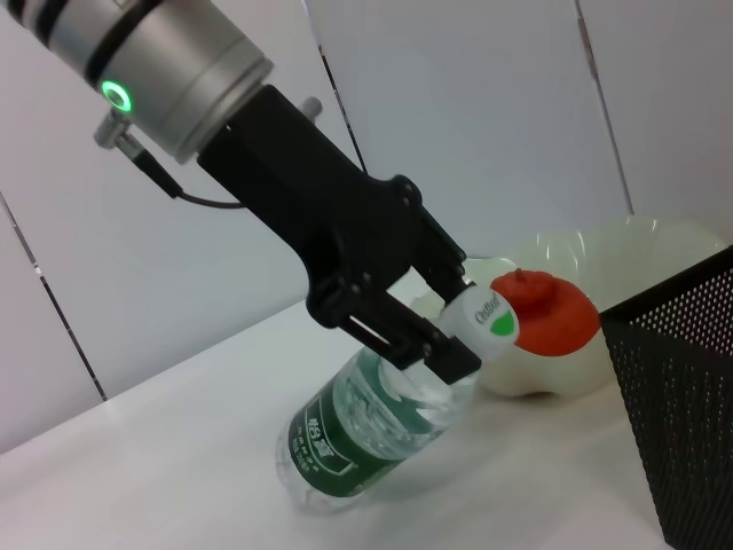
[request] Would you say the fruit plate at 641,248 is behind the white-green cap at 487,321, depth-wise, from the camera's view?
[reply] Yes
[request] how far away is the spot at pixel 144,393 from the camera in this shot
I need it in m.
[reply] 0.753
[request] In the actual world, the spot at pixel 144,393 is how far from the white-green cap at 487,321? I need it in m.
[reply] 0.549
